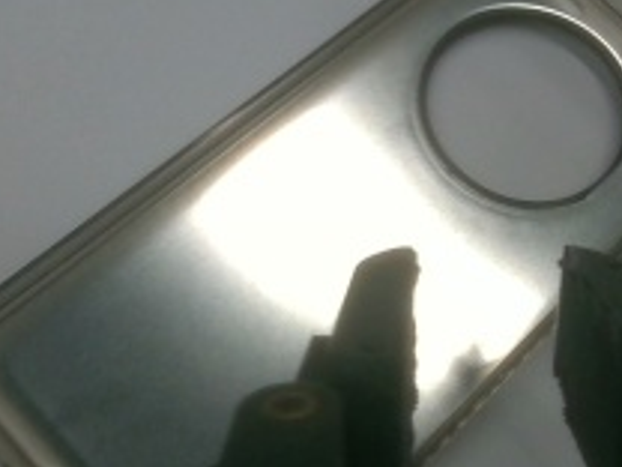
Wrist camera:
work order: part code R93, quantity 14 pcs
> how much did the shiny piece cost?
can't tell from a photo
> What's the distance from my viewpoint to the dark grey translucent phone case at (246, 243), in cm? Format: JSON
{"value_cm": 14.8}
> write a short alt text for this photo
a shiny silvery panel with a round opening lies on a pale surface, with dark gripper fingers in front.
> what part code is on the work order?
the part code is R93.
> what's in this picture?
two dark gripper fingers are over a glossy, metallic-looking rectangular piece with a round hole near one end and a bright reflection across its middle.
